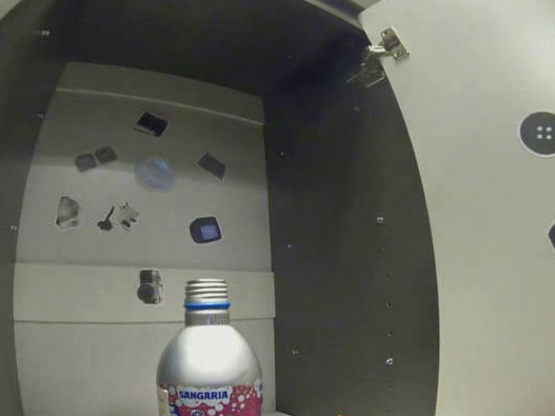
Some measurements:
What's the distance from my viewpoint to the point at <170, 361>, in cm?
Looks like 15.9 centimeters.
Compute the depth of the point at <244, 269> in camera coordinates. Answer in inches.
It's about 18.1 inches away.
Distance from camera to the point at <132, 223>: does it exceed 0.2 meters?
Yes
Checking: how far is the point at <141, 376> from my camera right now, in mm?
Looks like 323 millimeters.
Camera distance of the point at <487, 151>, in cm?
Estimated at 23.5 centimeters.
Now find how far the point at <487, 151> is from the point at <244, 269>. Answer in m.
roughly 0.349 meters
